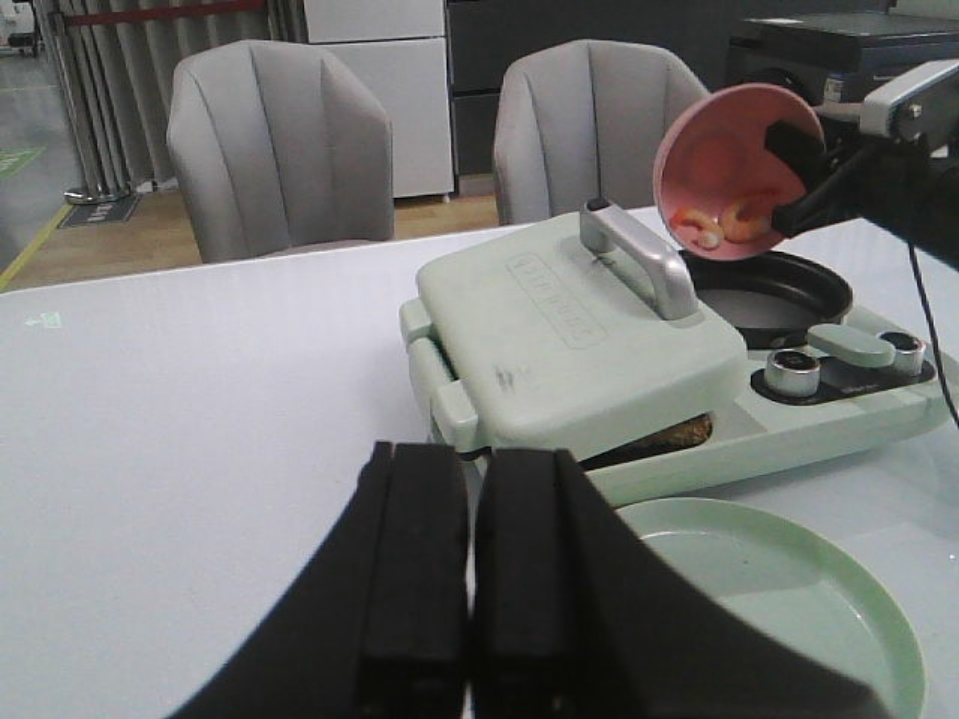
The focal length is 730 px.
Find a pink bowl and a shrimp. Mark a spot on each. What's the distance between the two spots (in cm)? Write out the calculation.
Pink bowl: pixel (714, 165), depth ≈ 59.8 cm
Shrimp: pixel (708, 235), depth ≈ 57.8 cm
Offset in the image plane ≈ 6.0 cm
Depth offset = 59.8 − 57.8 = 2.0 cm
Straight-line distance = √(offset in the image plane² + depth offset²) = √(6.0² + 2.0²) = 6.3 cm
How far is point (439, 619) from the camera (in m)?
0.08
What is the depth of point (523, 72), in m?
1.41
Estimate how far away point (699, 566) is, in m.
0.43
